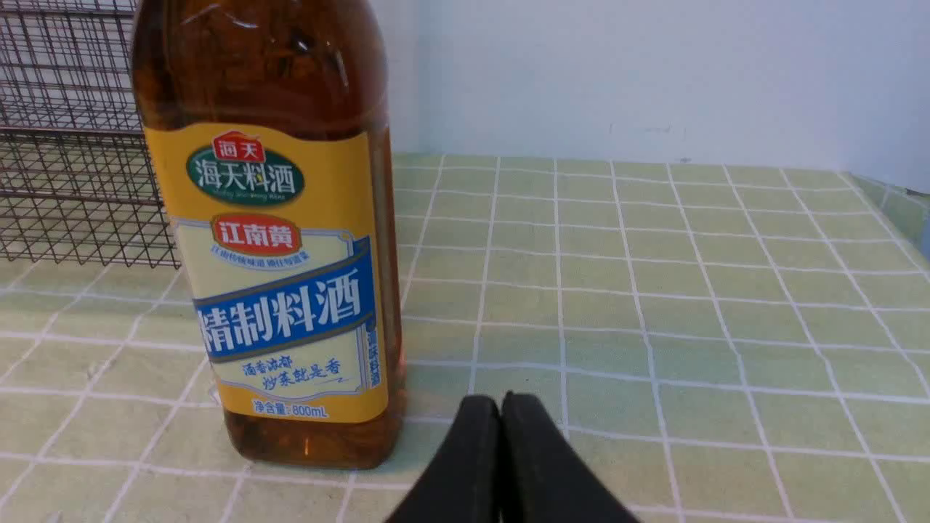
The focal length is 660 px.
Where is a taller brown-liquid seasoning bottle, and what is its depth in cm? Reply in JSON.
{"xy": [259, 73], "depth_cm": 19.8}
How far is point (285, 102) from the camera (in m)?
0.202
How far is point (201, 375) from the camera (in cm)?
35.1
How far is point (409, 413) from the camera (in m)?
0.330
